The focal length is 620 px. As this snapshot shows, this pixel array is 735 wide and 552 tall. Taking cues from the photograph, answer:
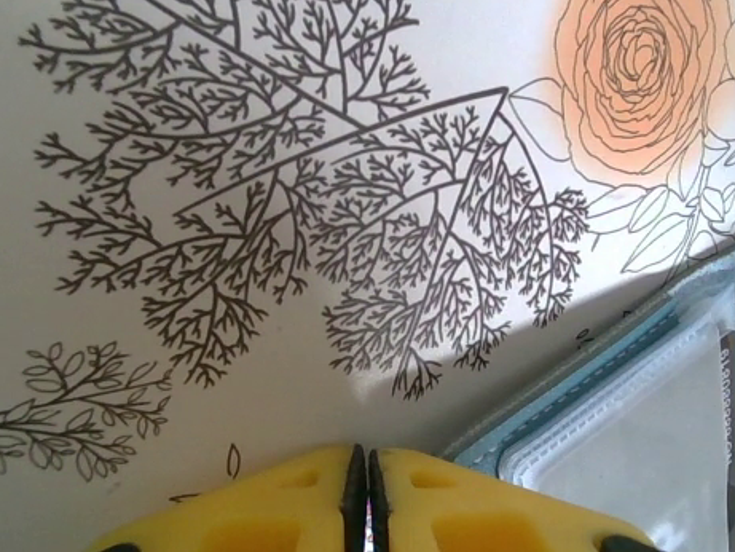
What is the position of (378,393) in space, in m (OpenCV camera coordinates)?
(0.002, 0.017, 0.094)

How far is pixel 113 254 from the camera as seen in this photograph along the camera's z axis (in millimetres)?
71

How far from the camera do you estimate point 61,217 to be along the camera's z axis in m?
0.068

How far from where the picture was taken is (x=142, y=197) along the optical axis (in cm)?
7.1

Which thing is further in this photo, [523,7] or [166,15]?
[523,7]

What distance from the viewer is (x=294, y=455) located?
0.294 ft

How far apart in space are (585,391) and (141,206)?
0.073 metres

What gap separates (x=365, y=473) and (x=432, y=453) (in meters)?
0.014

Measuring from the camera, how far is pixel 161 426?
0.079 meters

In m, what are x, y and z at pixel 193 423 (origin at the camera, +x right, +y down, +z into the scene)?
(-0.023, 0.019, 0.081)

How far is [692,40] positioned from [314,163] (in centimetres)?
7.2

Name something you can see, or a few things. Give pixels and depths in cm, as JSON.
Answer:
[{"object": "card holder", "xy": [640, 342], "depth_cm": 10.7}]

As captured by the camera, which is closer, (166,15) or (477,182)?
(166,15)

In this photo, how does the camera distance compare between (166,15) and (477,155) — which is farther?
(477,155)

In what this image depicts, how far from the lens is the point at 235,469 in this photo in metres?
0.086

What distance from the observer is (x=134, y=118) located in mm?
68

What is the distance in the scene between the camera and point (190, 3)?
68mm
